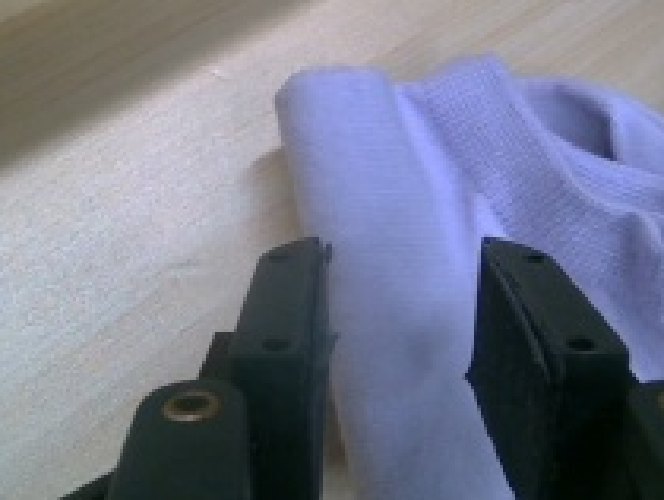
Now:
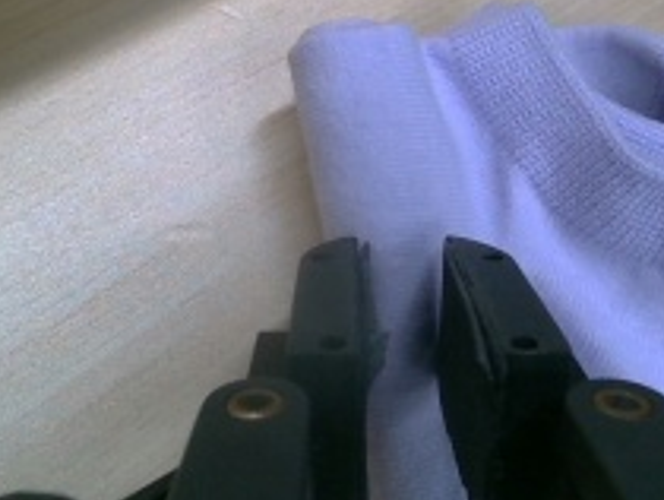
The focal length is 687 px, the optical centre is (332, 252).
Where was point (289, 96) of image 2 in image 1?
[275, 144]
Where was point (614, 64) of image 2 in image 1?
[563, 112]
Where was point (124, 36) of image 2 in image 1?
[129, 99]
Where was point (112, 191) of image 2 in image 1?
[120, 235]
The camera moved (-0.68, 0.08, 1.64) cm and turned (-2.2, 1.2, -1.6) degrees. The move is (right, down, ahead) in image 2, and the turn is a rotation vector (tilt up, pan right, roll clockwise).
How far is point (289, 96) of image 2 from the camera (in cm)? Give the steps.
Match in image 1: (275, 144)
Lens distortion: small
Corrected for the turn = (275, 144) rotated by (2.2, -1.2, 1.6) degrees = (263, 115)
Disparity in x = 263 - 289 = -26 px
Pixels from centre = 263 - 332 = -69 px
Depth = (focal length * move right - pixels from centre * move ahead) / disparity = (687 * (-0.68) - (-69) * 1.64) / (-26) = (-467.16 - (-113.16)) / (-26) = -354 / (-26) = 13.6 cm
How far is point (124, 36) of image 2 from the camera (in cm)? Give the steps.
Match in image 1: (129, 99)
Lens distortion: small
Corrected for the turn = (129, 99) rotated by (2.2, -1.2, 1.6) degrees = (116, 64)
Disparity in y = 64 - 36 = 28 px
Pixels from centre = 64 - 252 = -188 px
Depth = (focal length * move down - pixels from centre * move ahead) / disparity = (687 * 0.08 - (-188) * 1.64) / 28 = (54.96 - (-308.32)) / 28 = 363.28 / 28 = 13.0 cm
